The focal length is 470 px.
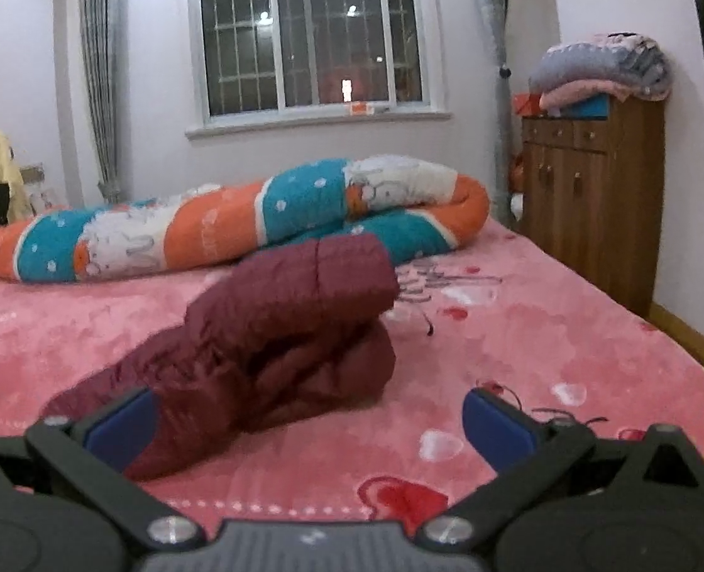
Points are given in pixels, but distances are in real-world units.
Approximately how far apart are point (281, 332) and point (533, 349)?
345 millimetres

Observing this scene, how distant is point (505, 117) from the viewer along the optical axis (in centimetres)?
227.8

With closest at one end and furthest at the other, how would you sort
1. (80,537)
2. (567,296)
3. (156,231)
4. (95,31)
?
(80,537), (567,296), (156,231), (95,31)

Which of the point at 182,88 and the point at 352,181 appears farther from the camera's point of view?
the point at 182,88

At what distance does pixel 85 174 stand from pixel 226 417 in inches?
93.24

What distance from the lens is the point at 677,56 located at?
121.6cm

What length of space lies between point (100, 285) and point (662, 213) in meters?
1.888

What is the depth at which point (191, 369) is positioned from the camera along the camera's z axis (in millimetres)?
448

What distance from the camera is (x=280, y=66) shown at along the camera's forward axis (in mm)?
2357

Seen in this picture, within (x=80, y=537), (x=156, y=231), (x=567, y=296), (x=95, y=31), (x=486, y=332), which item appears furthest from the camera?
(x=95, y=31)

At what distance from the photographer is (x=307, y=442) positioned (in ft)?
1.502

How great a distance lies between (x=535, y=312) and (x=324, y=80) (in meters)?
2.110

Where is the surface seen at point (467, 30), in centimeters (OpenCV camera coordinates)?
(64.2, -136.1, 219.3)

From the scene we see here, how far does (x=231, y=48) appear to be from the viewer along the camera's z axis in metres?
2.314

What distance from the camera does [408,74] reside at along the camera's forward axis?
94.14 inches

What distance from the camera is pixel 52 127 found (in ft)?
6.597

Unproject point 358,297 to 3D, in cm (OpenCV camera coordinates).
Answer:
(0.6, 1.1, 43.9)

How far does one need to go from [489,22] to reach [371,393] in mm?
2300

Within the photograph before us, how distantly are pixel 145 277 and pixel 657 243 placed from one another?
5.815ft

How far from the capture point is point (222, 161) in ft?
7.772

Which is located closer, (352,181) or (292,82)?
(352,181)

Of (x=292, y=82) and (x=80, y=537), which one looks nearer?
(x=80, y=537)

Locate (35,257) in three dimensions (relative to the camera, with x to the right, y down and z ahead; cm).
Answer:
(-81.2, -7.2, 100.6)
